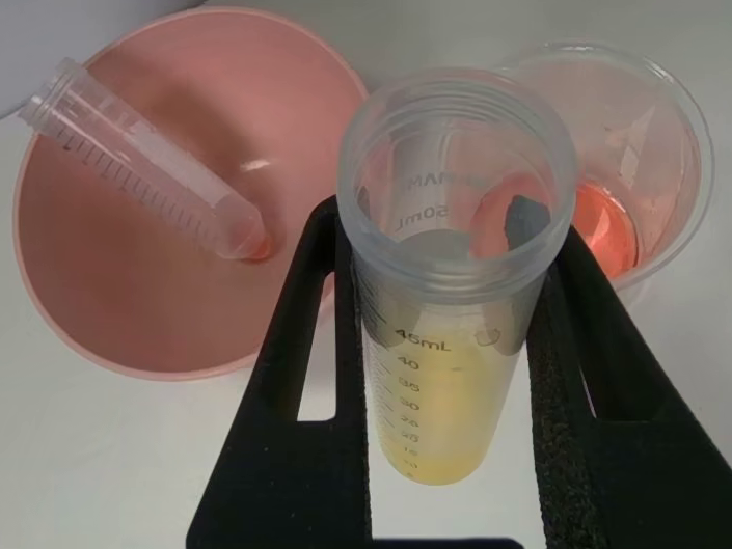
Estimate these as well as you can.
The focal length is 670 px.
Is the camera closer to the spot at pixel (199, 231) than to the spot at pixel (627, 508)?
=> no
is the spot at pixel (51, 465) nearer to camera compared to the spot at pixel (116, 160)
=> no
Please tell me the depth of the spot at pixel (71, 280) as seen from the camera. Report lengths in cm.
=> 27.4
What's the camera depth reading for the spot at pixel (78, 203)? Report lengths in cm.
=> 28.9
What's the range from the camera to the spot at pixel (400, 316)? Report lengths in cm.
=> 10.6
From the spot at pixel (51, 465), how far is the spot at pixel (71, 280)? Report lengths in cm.
=> 10.5
If you measured straight from the spot at pixel (400, 316) to the spot at pixel (627, 508) with a ruler, what would you get? Report lengths in cm.
=> 4.6
Between the spot at pixel (78, 203) and the spot at pixel (116, 160), what's the distance? Report lengths in cm.
=> 3.6
